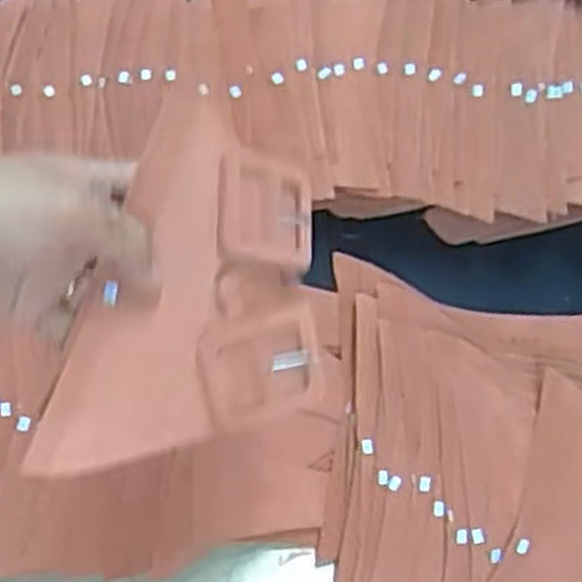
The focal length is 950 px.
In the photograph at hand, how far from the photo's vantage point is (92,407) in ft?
1.280

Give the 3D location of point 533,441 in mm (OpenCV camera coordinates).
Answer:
(134, 83, 527)

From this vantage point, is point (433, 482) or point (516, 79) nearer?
point (433, 482)

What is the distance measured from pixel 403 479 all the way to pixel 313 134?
0.703 ft

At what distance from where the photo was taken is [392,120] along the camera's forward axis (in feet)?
1.908

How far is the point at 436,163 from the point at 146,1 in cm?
22.2

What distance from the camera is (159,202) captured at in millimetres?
390

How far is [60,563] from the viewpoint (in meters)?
0.520

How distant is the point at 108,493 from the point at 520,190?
0.962 ft

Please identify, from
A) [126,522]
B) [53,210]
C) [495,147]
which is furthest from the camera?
[495,147]

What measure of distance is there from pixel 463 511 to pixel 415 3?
12.57 inches

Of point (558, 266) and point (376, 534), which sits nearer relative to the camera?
point (376, 534)

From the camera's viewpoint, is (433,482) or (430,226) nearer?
(433,482)

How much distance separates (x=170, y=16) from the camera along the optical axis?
2.054 ft

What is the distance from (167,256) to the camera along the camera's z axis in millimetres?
390

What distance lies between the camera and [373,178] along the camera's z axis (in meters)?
0.568

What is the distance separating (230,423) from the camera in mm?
401

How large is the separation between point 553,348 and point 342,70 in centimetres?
21.3

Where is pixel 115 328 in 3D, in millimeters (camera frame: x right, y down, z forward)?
(-72, 16, 390)

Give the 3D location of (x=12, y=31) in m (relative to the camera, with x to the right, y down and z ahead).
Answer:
(-0.178, -0.166, 0.609)

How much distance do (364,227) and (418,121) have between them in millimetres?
75

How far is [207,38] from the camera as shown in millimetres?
626

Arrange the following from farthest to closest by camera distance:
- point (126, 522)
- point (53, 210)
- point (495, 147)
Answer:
point (495, 147) → point (126, 522) → point (53, 210)
